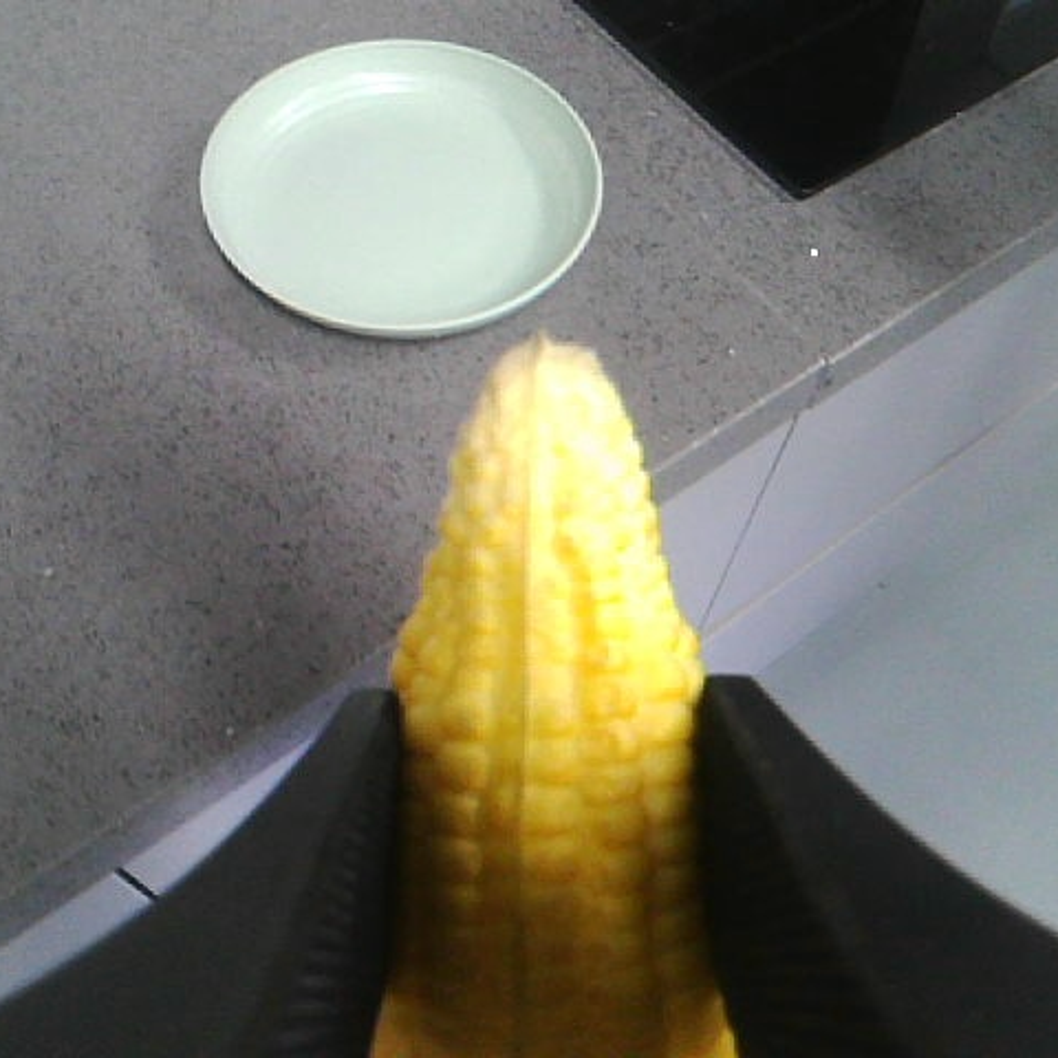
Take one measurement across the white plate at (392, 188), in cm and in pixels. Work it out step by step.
True size ~ 19.5 cm
Endpoints: (201, 188), (600, 188)
Apparent size = 600 - 201 = 399 px
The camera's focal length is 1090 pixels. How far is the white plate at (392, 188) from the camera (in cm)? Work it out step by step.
Depth = focal length * true size / apparent size = 1090 * 19.5 / 399 = 53.3 cm
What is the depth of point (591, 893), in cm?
10.1
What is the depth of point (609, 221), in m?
0.571
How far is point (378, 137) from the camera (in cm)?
58.1
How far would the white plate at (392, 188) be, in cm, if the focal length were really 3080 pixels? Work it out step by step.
Depth = focal length * true size / apparent size = 3080 * 19.5 / 399 = 150.5 cm
